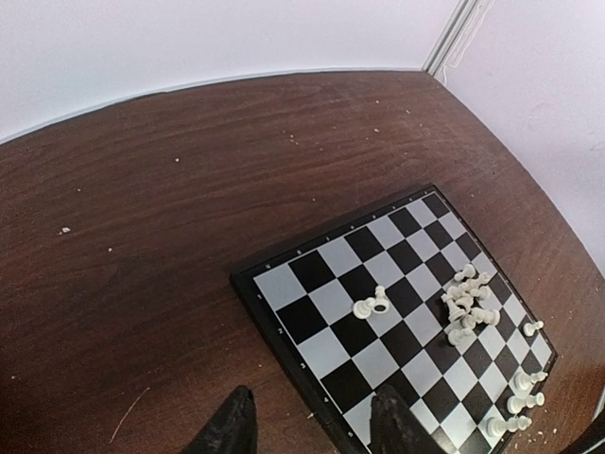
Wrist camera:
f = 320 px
Query: Please report the distance between the fingertips and the small pawn at pixel [457, 335]. Answer in a sentence.
Result: The gap between the jaw tips and the small pawn at pixel [457, 335] is about 23.0 cm.
Query: Sideways adjustment for the board at pixel [406, 245]? Answer in a sentence.
Result: To be in line with the board at pixel [406, 245], the fingertips should slide 9.4 cm to the right.
Query: What's the remaining forward stroke to the white pawn at pixel [530, 328]? Answer in a sentence.
Result: For the fingertips to be even with the white pawn at pixel [530, 328], the arm must advance 16.7 cm.
Query: The white pawn at pixel [530, 328] on the left side of the tool? Yes or no?
Result: No.
